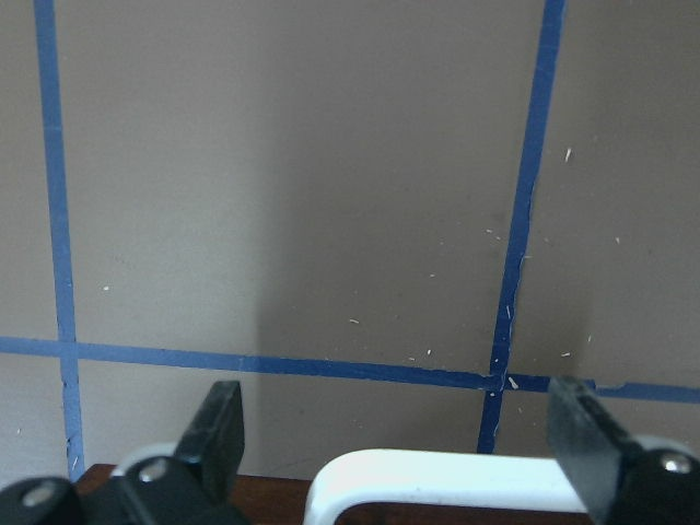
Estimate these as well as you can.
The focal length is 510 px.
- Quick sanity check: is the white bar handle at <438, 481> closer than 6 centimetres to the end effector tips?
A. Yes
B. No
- A
